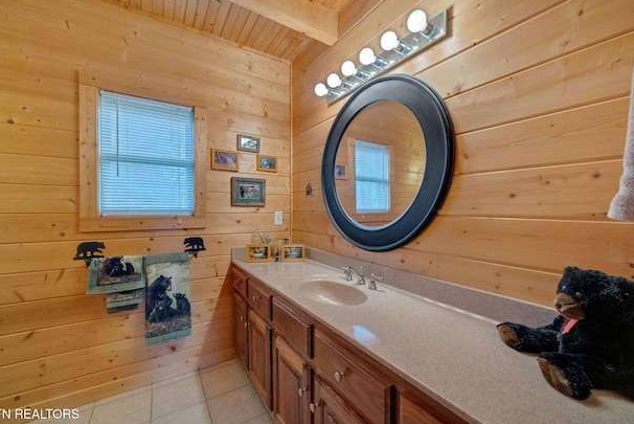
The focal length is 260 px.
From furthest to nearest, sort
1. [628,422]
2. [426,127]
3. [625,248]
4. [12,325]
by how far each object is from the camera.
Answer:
[12,325], [426,127], [625,248], [628,422]

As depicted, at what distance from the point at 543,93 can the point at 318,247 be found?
1557 millimetres

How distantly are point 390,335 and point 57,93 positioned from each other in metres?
2.31

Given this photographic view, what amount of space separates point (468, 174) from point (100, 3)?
8.15 ft

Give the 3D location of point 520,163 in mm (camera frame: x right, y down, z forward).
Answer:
(741, -175, 922)

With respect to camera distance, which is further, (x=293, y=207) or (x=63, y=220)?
(x=293, y=207)

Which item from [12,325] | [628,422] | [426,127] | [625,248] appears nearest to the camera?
[628,422]

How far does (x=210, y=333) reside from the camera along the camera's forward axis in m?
2.08

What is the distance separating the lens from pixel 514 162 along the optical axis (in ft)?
3.08

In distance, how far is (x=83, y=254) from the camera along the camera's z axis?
5.45 ft

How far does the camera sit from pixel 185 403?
1.69m

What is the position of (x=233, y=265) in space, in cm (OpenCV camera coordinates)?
(-69, 44, 212)

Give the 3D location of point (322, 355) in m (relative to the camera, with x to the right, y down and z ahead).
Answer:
(0.02, 0.57, 1.01)

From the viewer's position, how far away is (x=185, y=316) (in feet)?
6.30

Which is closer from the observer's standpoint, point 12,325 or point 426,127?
point 426,127

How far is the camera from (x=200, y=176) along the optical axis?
199cm

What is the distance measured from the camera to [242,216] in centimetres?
218

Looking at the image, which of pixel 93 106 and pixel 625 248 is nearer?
pixel 625 248

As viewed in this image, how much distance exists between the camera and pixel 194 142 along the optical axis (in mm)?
1982

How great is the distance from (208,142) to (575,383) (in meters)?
2.25

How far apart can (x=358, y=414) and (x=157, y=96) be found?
223 centimetres

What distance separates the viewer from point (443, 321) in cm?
98

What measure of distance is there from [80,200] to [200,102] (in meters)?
1.05
